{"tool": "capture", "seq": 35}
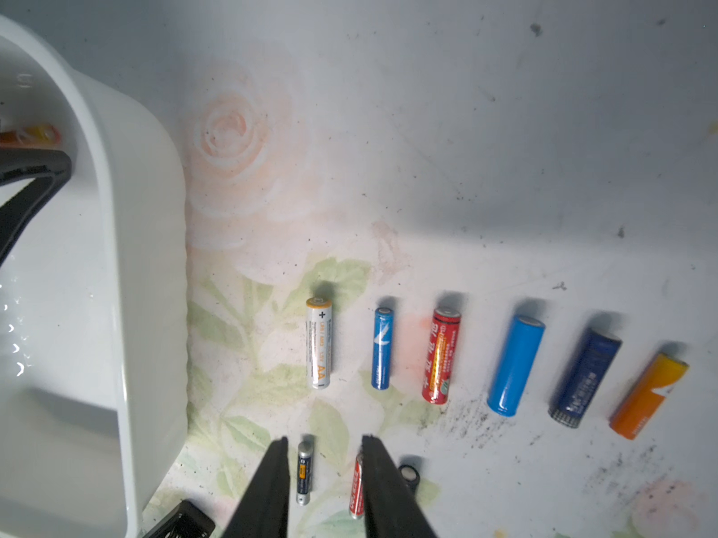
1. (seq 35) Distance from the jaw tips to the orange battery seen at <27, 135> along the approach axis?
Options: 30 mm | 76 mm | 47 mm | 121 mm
121 mm
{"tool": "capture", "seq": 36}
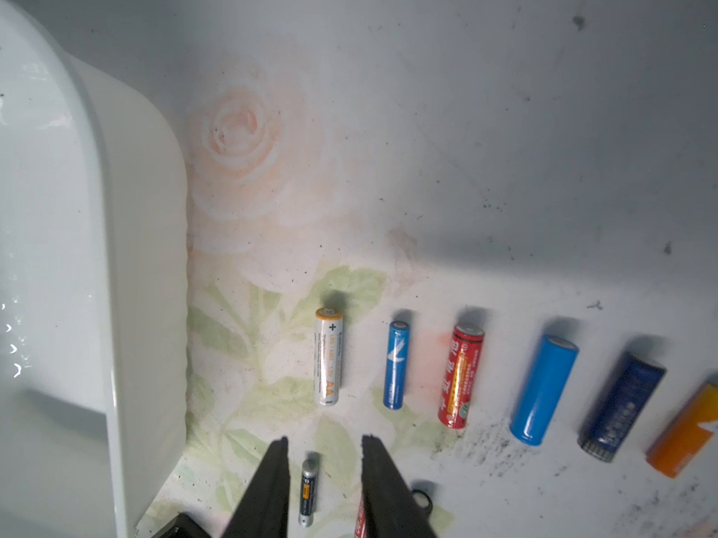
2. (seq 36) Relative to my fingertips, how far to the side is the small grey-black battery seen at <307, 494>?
left 6 mm
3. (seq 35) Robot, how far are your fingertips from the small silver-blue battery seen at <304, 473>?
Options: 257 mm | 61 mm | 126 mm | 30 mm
126 mm
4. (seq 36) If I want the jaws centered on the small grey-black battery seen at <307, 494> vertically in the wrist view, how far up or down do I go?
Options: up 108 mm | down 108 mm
down 108 mm
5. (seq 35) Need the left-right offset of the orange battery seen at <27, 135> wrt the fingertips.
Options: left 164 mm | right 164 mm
left 164 mm
